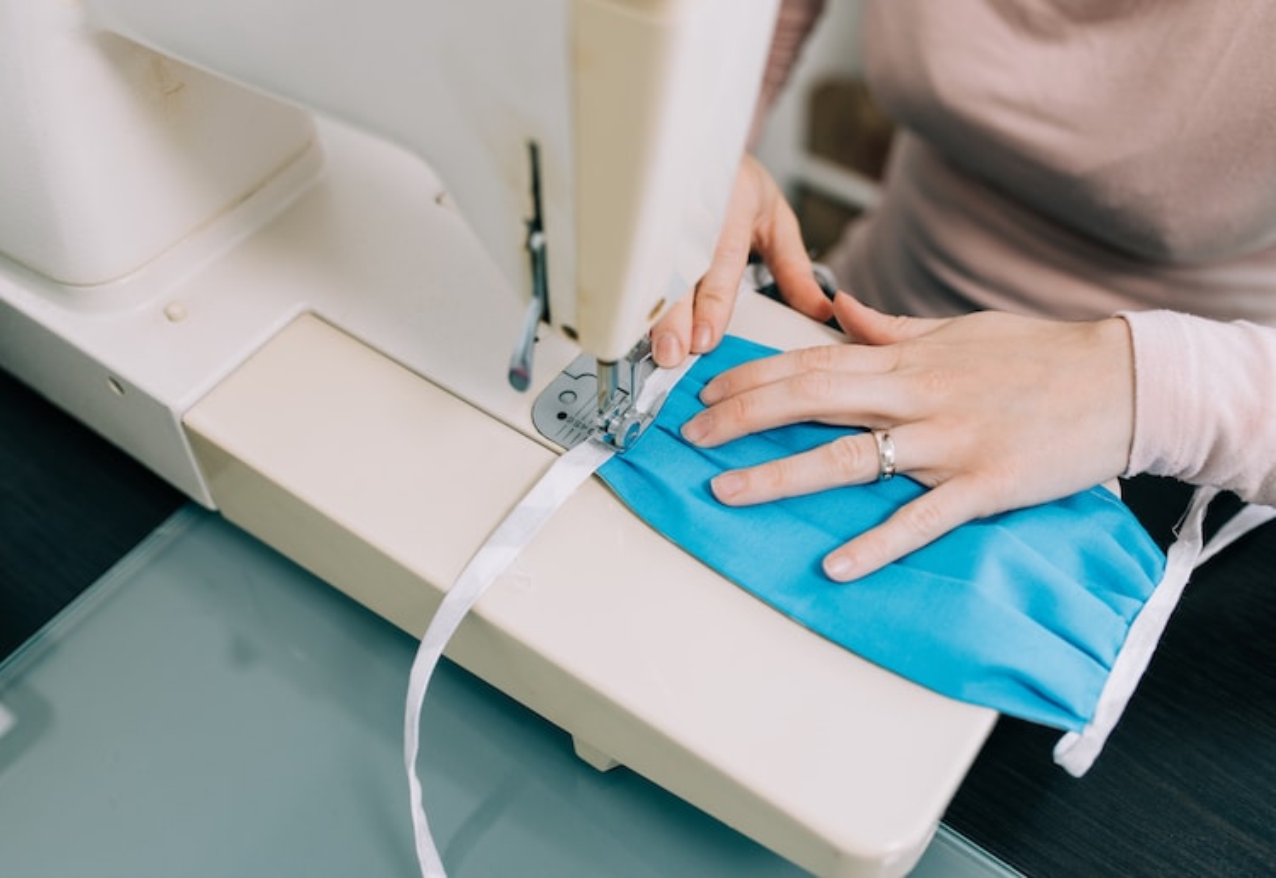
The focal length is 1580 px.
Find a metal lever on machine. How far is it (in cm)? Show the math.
Pixel: (538, 281)
Edge pixels: (523, 390), (535, 142)
Apparent span = √((535 - 523)² + (390 - 142)²) = 248 px
Actual span ≈ 7.6 cm
Distance = focal length × actual span / apparent span = 1580 × 7.6 / 248 = 48.4 cm
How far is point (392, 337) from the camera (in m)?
0.56
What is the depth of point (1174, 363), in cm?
53.4
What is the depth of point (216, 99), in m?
0.56
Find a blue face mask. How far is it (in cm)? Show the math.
Pixel: (926, 603)
Edge pixels: (615, 460), (1140, 669)
Apparent span = √((1140 - 615)² + (669 - 460)²) = 565 px
Actual span ≈ 17.9 cm
Distance = focal length × actual span / apparent span = 1580 × 17.9 / 565 = 50.1 cm
